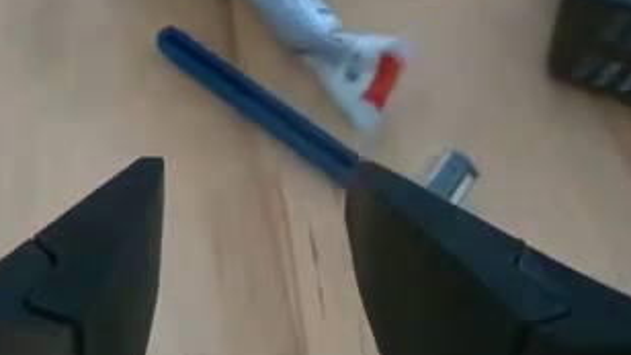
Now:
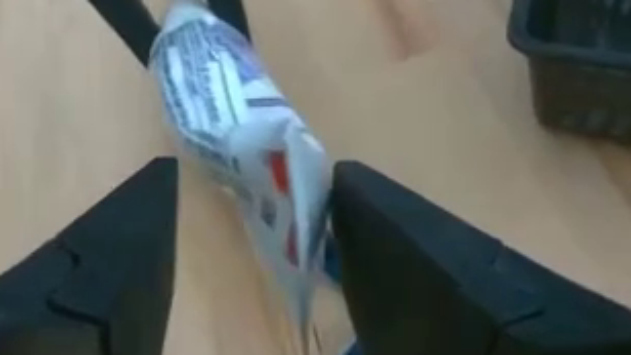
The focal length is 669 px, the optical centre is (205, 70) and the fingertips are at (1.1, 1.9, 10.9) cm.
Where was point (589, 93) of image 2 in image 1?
[610, 43]
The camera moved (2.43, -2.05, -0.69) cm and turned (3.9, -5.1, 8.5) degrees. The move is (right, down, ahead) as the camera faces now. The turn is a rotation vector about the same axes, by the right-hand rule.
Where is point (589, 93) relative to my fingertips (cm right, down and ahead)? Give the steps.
In image 1: (610, 43)
Lens distortion: small
Without the rotation = (610, 43) rotated by (-3.9, 5.1, -8.5) degrees = (689, 21)
Shift in x = 689 - 589 = 100 px
Pixels from centre = 689 - 205 = 484 px
Depth = (focal length * move right - pixels from centre * move ahead) / shift = (669 * 2.43 - 484 * (-0.69)) / 100 = (1625.67 - (-333.96)) / 100 = 1959.63 / 100 = 19.6 cm
Right of the camera = (x - centre x) * depth / focal length = (589 - 205) * 19.6 / 669 = 11.3 cm
Down from the camera = (y - centre y) * depth / focal length = (93 - 70) * 19.6 / 669 = 0.7 cm
From the fingertips = (right, down, depth) - fingertips = (11.3, 0.7, 19.6) - (1.1, 1.9, 10.9) = (10.2, -1.2, 8.7) cm
Between the fingers? no
